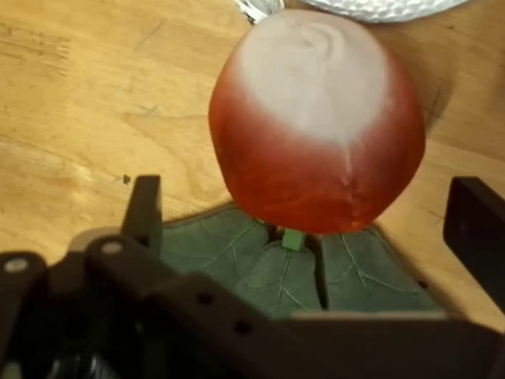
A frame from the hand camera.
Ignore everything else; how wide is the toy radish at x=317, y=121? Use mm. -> 75
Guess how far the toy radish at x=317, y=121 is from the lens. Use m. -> 0.174
